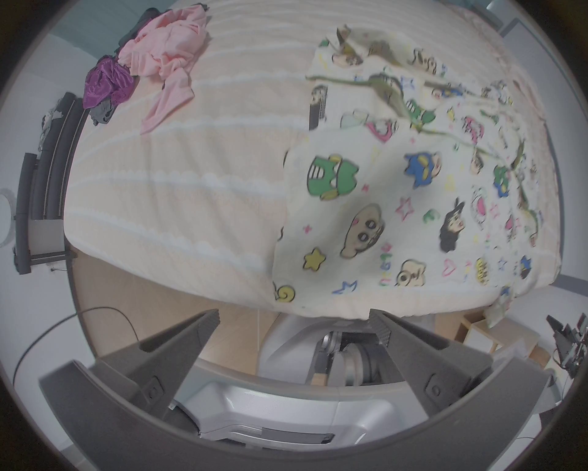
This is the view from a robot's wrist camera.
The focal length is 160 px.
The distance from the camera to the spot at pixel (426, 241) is 13.5 centimetres.
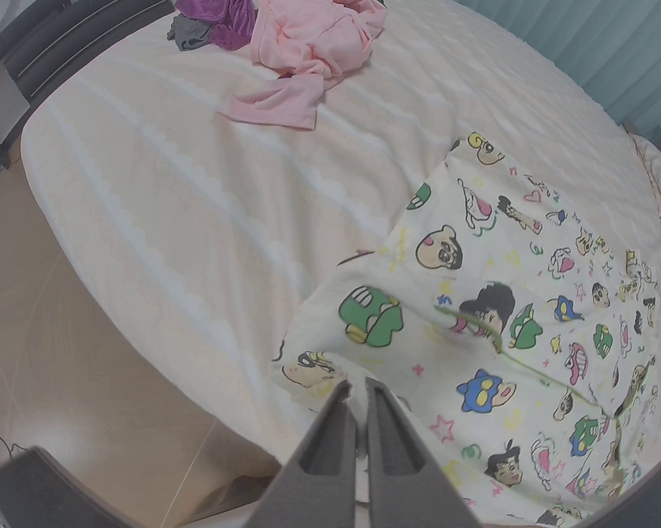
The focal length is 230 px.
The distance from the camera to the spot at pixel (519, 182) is 20.6 centimetres.
